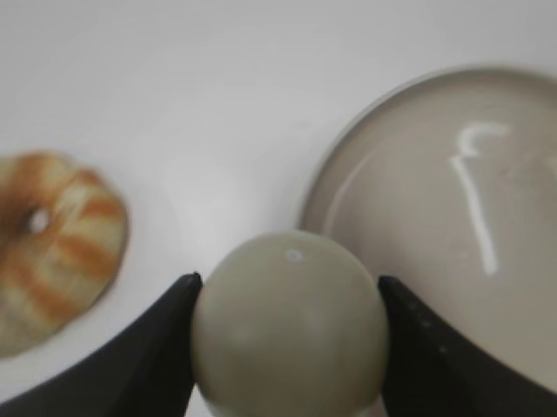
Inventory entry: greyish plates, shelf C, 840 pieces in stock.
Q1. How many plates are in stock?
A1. There are 840 pieces in stock.

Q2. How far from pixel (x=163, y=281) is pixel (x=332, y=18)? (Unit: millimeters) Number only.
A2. 189

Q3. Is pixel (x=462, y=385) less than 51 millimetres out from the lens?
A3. no

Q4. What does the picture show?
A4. A blurry close view of a round, pale greenish object between dark gripper fingers, with a greyish plate and a ring-shaped, doughnut-like item on a white surface.

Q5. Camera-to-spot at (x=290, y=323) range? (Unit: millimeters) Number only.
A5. 97

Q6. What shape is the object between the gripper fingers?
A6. It looks round, like a ball.

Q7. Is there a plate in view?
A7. Yes, there is a plate in view.

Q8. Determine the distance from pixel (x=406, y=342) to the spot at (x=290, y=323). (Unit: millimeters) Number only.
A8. 25

